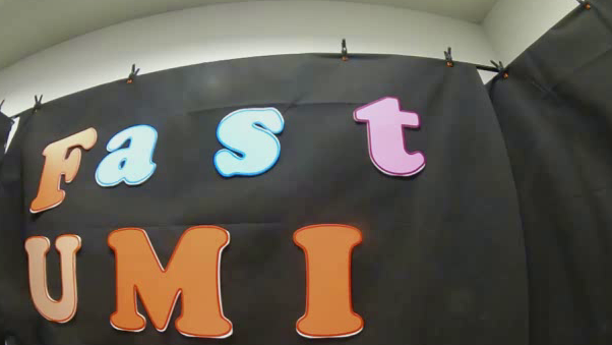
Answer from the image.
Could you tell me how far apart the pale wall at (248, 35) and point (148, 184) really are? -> 1.156 meters.
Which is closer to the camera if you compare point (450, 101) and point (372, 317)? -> Point (372, 317).
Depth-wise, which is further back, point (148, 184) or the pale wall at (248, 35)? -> The pale wall at (248, 35).
